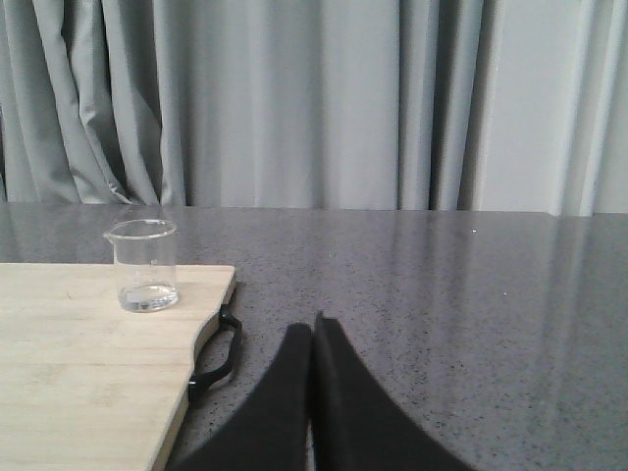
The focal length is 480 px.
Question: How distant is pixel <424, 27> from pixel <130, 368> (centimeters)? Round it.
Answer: 62 centimeters.

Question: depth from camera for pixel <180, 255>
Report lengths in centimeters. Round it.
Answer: 55 centimeters.

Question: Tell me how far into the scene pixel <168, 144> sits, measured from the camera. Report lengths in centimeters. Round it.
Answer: 75 centimeters.

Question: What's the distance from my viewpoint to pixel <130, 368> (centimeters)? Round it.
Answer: 29 centimeters.

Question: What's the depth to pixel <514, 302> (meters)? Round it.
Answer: 0.44 meters.

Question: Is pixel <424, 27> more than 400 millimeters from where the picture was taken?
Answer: Yes.

